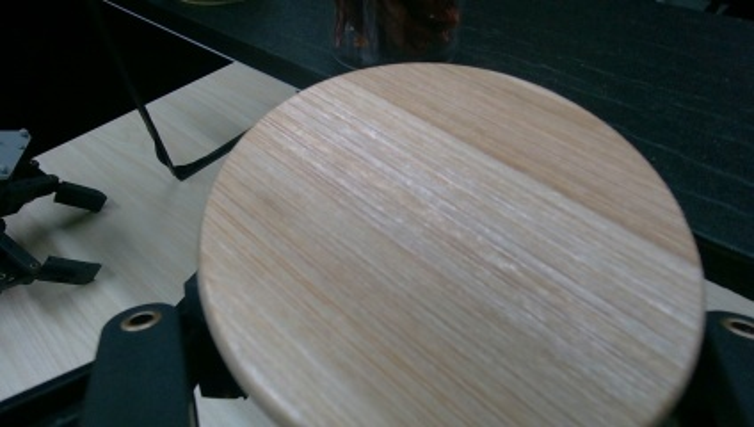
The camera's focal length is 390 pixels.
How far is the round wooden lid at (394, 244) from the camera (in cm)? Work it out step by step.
Physical span ≈ 8.9 cm
Opposite edges: (201, 244), (694, 244)
Span in pixels = 694 − 201 = 493 px
Distance from the camera = focal length × physical span / span in pixels = 390 × 8.9 / 493 = 7.0 cm
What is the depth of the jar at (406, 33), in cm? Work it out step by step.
Physical span ≈ 5.5 cm
Opposite edges: (335, 33), (456, 33)
Span in pixels = 456 − 335 = 121 px
Distance from the camera = focal length × physical span / span in pixels = 390 × 5.5 / 121 = 17.7 cm
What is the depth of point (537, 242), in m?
0.069
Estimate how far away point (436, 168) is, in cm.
8.0
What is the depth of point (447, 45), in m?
0.178
